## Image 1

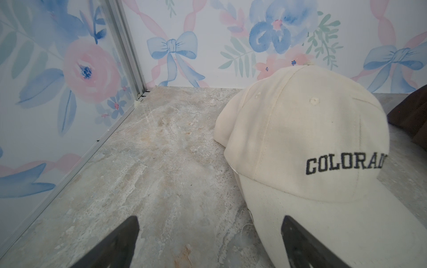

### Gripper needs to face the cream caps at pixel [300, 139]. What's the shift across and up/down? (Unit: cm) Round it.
9 centimeters to the right, 2 centimeters up

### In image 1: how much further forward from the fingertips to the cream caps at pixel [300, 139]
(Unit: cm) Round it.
Roughly 7 centimeters

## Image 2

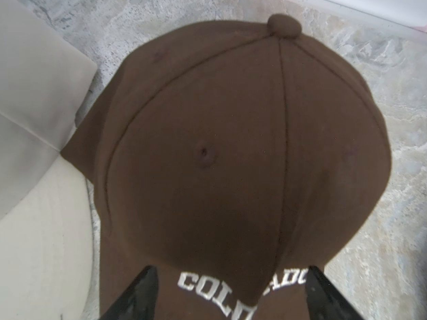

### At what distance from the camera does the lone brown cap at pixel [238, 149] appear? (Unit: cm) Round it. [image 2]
Roughly 8 centimeters

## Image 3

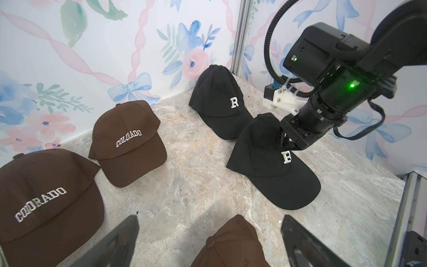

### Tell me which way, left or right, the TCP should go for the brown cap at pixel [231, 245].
Right

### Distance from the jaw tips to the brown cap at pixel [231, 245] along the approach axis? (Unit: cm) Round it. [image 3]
Roughly 7 centimeters

